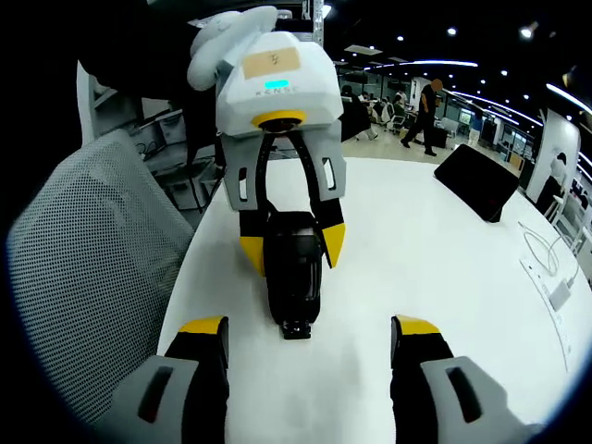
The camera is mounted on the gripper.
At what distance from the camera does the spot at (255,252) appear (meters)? The spot at (255,252) lies at roughly 0.165 meters from the camera.
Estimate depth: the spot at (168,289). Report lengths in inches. The spot at (168,289) has a depth from the camera of 8.2 inches.
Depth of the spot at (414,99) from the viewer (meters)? The spot at (414,99) is at a depth of 4.160 meters.
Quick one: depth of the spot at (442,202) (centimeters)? From where the picture was taken, the spot at (442,202) is about 34.9 centimeters away.
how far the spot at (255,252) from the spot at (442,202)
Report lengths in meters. The spot at (442,202) lies at a distance from the spot at (255,252) of about 0.398 meters.
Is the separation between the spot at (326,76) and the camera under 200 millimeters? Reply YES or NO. YES.
